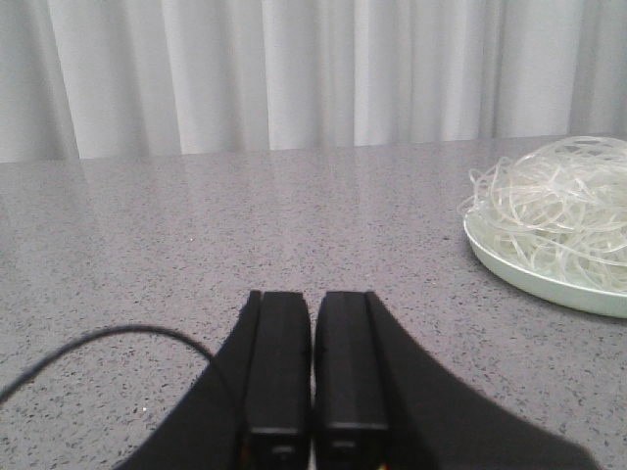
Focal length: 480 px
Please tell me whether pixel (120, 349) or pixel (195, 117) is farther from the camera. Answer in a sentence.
My answer is pixel (195, 117).

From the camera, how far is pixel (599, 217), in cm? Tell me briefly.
Estimated at 28cm.

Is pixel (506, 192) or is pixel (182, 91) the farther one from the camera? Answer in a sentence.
Pixel (182, 91) is more distant.

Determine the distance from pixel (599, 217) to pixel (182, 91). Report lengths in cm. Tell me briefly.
Around 56cm, point to point.

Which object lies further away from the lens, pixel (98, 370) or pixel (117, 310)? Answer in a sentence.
It would be pixel (117, 310).

